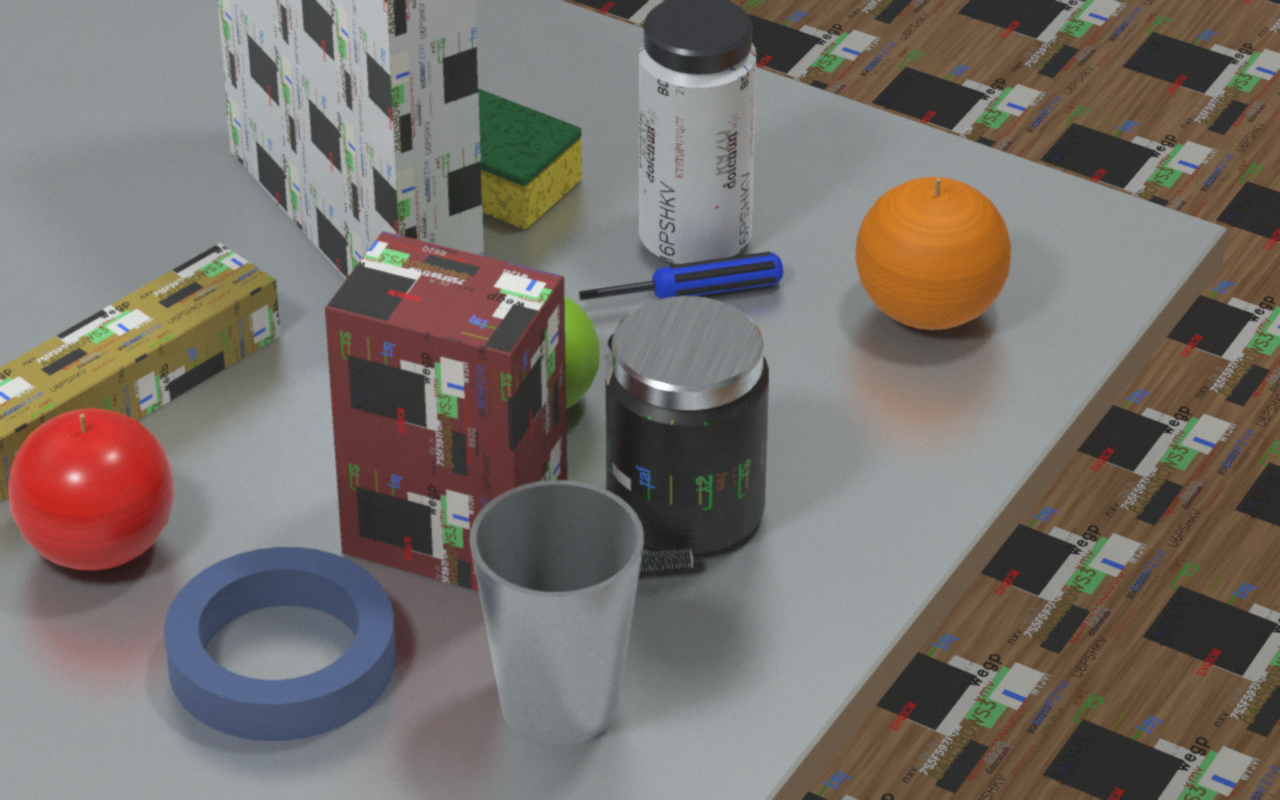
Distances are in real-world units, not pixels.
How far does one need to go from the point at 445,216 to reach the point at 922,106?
5.383 ft

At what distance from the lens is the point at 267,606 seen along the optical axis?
175.9cm

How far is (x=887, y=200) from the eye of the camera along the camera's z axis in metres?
1.898

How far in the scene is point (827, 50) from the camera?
353.7 cm

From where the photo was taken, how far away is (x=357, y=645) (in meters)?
1.704

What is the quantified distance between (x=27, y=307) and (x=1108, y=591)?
1.246 m

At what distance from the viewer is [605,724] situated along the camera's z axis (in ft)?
5.553

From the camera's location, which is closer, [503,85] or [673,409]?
[673,409]

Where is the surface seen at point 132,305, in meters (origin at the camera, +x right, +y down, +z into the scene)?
(-0.262, -0.049, 1.877)

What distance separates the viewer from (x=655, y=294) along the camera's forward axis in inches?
76.36

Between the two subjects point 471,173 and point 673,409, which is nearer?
point 673,409

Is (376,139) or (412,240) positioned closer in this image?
(412,240)

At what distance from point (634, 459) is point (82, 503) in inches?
10.42

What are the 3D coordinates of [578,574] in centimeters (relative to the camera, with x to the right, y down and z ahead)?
(-2.9, 8.1, 169.5)

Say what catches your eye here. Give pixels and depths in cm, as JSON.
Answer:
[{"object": "cup", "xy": [558, 633], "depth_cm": 162.9}]

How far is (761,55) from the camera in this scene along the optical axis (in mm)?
3530

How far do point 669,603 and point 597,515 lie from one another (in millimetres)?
106

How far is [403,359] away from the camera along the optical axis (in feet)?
5.545
